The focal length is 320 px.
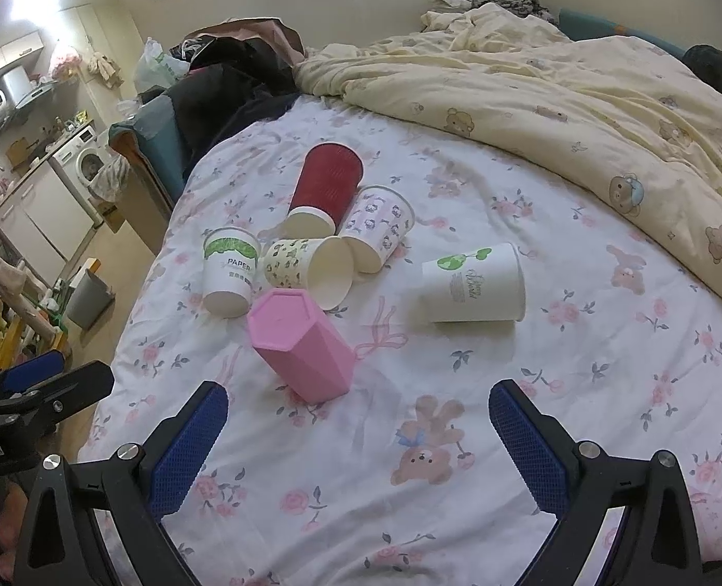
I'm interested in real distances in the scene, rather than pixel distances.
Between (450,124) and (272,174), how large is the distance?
0.322m

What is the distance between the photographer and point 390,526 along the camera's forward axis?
179 mm

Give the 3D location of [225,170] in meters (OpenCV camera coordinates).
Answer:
(-0.271, -0.247, 0.566)

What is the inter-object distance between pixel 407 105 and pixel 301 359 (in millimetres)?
526

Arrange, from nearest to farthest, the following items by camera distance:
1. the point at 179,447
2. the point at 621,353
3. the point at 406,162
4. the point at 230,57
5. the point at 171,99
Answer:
the point at 179,447
the point at 621,353
the point at 406,162
the point at 171,99
the point at 230,57

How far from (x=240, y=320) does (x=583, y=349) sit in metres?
0.347

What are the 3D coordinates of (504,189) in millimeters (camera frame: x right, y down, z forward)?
(184, -132, 364)

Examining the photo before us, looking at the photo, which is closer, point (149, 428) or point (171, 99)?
point (149, 428)

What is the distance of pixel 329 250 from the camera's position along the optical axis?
298 millimetres

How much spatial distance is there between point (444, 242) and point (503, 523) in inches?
11.37

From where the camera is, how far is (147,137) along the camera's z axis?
46.5 cm

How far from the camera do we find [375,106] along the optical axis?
601 mm

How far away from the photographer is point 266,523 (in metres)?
0.193

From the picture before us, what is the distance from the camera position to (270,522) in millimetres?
194

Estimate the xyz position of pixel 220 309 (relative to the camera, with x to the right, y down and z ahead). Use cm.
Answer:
(-15.3, 1.8, 32.6)

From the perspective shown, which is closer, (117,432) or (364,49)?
(117,432)

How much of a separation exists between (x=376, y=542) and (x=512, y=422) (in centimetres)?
16.1

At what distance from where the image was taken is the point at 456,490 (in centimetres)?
18.6

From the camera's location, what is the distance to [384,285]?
1.073ft

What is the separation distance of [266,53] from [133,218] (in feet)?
2.540

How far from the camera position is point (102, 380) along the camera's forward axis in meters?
0.117

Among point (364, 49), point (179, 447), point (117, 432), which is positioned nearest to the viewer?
point (179, 447)

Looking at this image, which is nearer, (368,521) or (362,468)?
(368,521)
